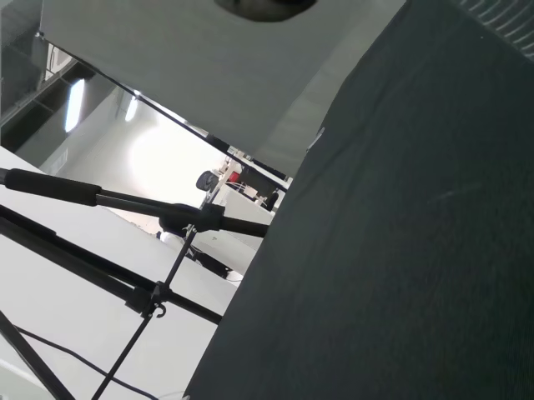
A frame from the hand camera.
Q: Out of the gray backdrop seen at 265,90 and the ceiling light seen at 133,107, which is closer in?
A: the gray backdrop
